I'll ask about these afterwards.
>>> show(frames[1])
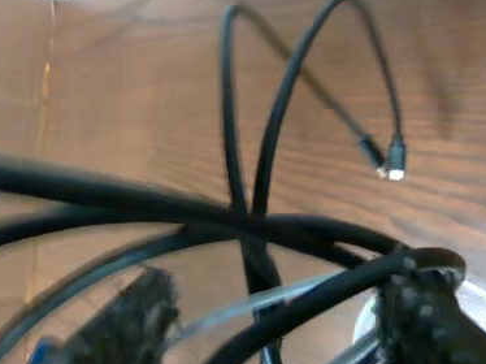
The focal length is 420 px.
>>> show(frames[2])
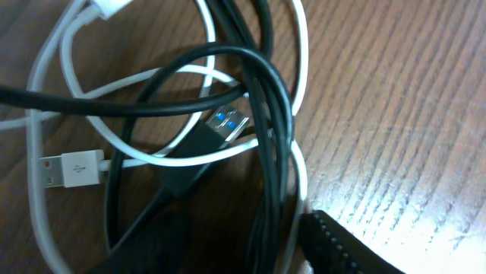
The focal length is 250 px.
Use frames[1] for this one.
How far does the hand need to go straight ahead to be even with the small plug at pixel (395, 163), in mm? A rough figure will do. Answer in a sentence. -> Measured along the approach axis, the fingertips are short of the small plug at pixel (395, 163) by 224 millimetres.
